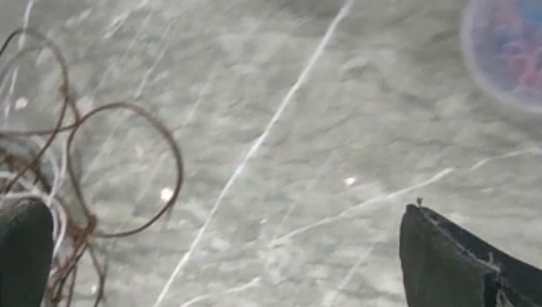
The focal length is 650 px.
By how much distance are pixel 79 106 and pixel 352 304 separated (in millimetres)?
186

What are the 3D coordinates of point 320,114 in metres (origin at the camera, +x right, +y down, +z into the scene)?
(0.023, -0.019, 0.315)

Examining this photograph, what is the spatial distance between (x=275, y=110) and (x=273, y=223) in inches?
2.20

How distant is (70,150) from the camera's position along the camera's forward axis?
1.189 feet

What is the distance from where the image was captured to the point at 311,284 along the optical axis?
1.021 ft

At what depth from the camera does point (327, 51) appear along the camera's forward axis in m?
0.316

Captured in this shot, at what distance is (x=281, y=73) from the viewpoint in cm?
32.3

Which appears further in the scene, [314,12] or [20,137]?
[20,137]

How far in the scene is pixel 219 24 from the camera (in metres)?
0.336

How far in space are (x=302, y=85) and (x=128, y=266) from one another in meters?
0.134

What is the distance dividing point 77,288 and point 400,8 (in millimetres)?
226

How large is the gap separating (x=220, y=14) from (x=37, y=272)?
0.222m

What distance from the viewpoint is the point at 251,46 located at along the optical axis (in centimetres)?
32.9

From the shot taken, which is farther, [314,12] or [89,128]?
[89,128]

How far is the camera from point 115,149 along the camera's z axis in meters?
0.352

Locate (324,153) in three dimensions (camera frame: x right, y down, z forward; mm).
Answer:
(25, 0, 313)

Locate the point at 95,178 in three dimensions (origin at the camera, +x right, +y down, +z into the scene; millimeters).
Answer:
(-98, 14, 355)

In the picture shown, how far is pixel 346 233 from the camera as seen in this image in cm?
30.7

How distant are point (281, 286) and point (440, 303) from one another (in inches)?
7.97

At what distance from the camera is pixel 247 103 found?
12.90 inches
